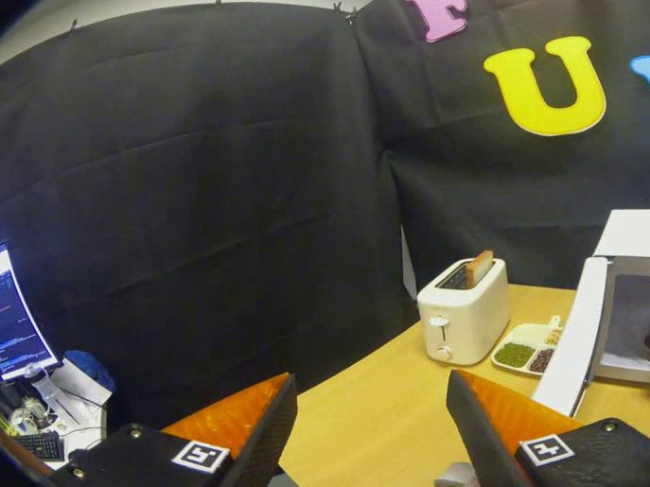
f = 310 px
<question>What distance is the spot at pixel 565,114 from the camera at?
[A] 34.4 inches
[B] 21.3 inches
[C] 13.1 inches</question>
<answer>B</answer>
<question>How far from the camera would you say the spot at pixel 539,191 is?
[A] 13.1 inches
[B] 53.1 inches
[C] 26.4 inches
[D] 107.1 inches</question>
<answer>C</answer>
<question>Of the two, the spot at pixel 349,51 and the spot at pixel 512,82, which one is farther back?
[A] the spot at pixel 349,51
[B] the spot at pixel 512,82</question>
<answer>A</answer>
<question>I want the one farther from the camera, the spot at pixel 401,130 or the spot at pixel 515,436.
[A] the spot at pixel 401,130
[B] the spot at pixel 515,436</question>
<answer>A</answer>
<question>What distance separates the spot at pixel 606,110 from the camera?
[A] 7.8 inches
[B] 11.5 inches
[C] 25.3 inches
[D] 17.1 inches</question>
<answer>D</answer>
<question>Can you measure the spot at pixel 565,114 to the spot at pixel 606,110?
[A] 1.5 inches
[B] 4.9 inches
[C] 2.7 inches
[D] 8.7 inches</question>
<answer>B</answer>
